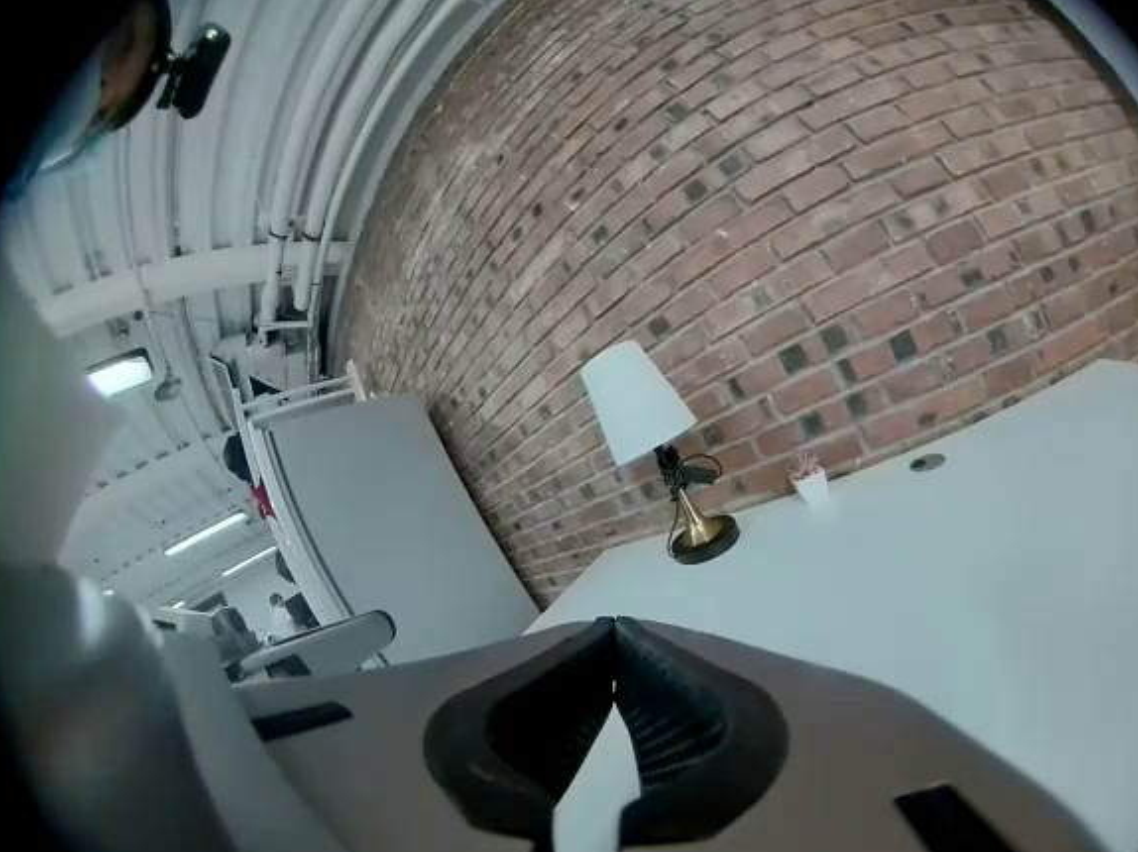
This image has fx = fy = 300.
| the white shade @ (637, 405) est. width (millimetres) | 119 |
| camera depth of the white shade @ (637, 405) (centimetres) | 45 |
